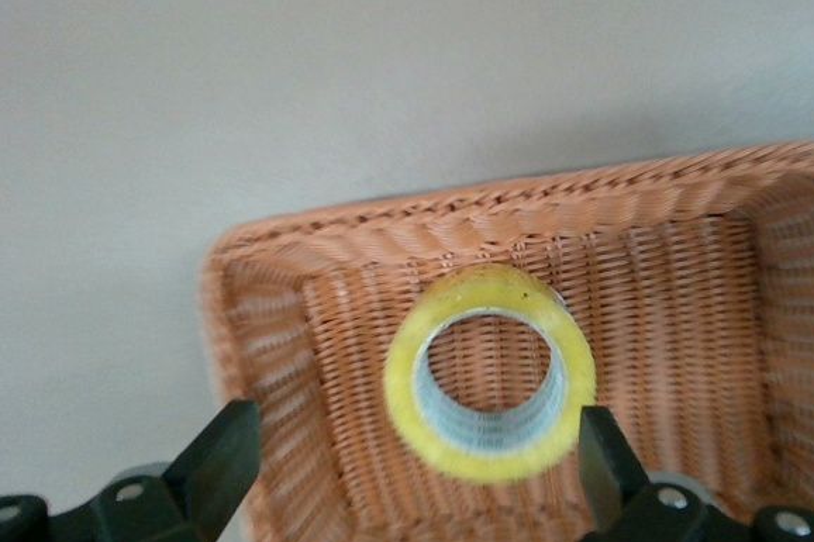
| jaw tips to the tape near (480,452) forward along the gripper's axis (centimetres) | 12.7 |
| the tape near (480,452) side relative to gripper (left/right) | right |
